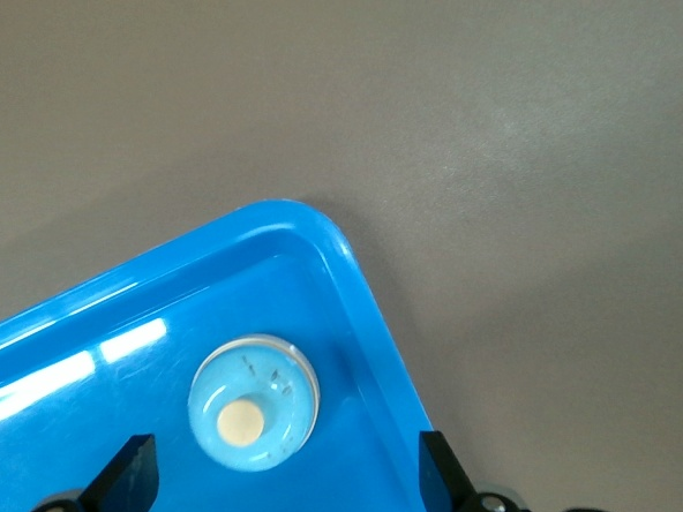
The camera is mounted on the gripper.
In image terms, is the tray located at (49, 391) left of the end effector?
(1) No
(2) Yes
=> 2
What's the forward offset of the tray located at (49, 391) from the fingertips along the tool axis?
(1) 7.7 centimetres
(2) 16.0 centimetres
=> 1
